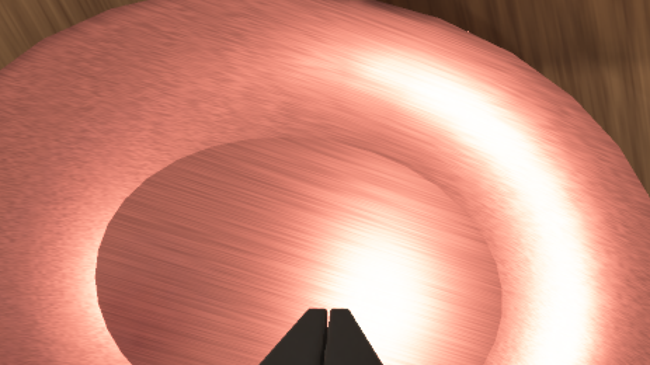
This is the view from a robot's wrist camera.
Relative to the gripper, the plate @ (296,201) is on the left.
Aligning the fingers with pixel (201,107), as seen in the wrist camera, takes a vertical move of 0.3 centimetres up.
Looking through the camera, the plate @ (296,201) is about 23.1 centimetres away.
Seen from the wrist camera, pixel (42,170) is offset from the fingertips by 10.0 centimetres to the left.
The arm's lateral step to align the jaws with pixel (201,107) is 4.5 centimetres to the left.
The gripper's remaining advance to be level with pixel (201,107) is 8.2 centimetres.
